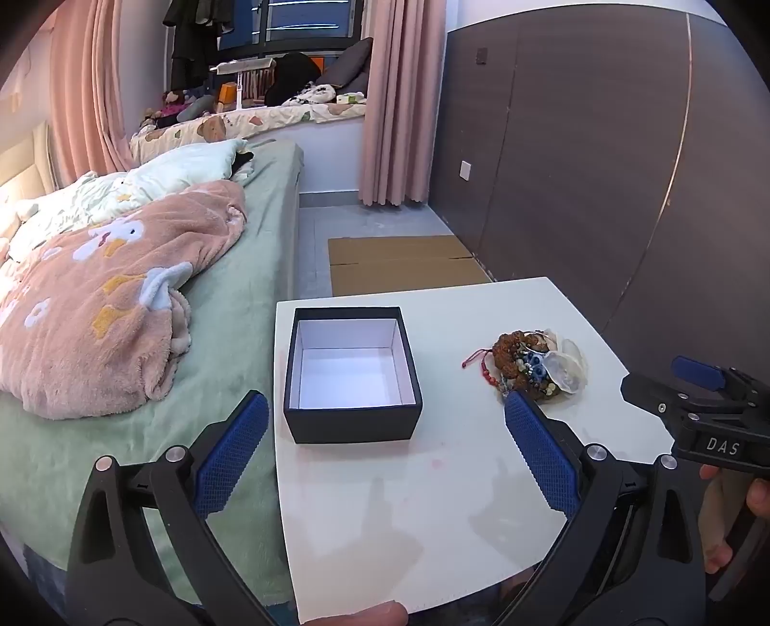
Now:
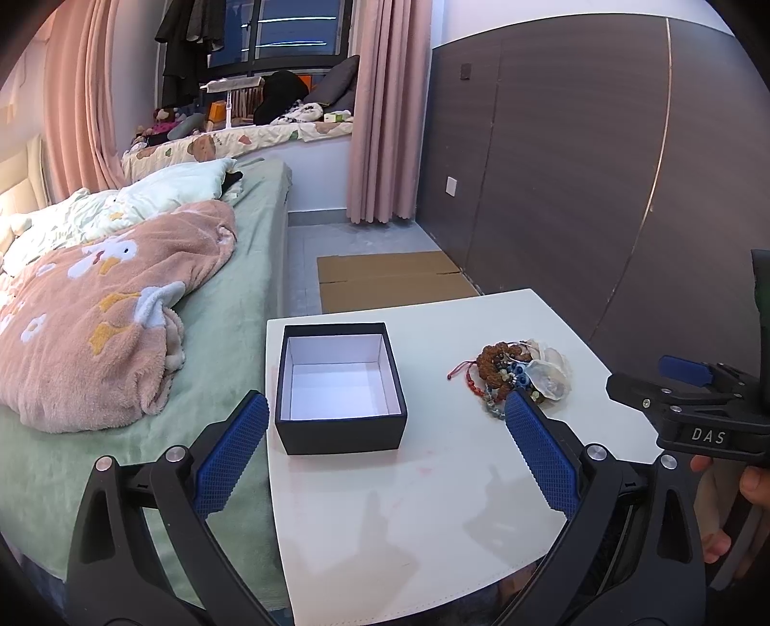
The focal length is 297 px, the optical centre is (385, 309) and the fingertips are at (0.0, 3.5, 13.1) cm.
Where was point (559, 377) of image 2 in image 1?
[576, 370]
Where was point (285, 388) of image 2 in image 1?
[295, 374]
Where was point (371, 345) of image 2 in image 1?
[385, 330]
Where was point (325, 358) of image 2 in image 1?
[336, 343]
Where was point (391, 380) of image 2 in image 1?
[405, 367]
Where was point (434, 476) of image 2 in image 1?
[444, 468]
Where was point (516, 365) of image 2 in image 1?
[532, 356]
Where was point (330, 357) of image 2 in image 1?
[342, 341]
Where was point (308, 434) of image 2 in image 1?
[317, 423]
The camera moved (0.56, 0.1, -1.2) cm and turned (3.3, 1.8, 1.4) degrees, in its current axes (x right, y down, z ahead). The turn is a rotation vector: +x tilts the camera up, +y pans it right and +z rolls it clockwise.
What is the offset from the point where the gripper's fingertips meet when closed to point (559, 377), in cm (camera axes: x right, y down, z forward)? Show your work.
In image 1: (576, 370)
Lens distortion: too large to triangulate
Depth ≈ 28.3 cm
Right of the camera ≈ 19.4 cm
Down from the camera ≈ 7.6 cm
From the fingertips = (right, down, depth) − fingertips = (19.4, 7.6, 28.3) − (0.0, 3.5, 13.1) = (19.4, 4.1, 15.2) cm
Between the fingers? no
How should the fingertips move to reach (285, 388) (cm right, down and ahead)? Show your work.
In image 1: (295, 374)
Lens distortion: small
With the camera's turn undone = (295, 374) rotated by (-3.3, -1.8, -1.4) degrees = (285, 395)
Shift in y = 395 − 388 = 7 px, too small to triangulate
Depth ≈ 25.6 cm
Right of the camera ≈ -9.2 cm
Down from the camera ≈ 7.3 cm
From the fingertips = (right, down, depth) − fingertips = (-9.2, 7.3, 25.6) − (0.0, 3.5, 13.1) = (-9.2, 3.8, 12.5) cm
Between the fingers? no
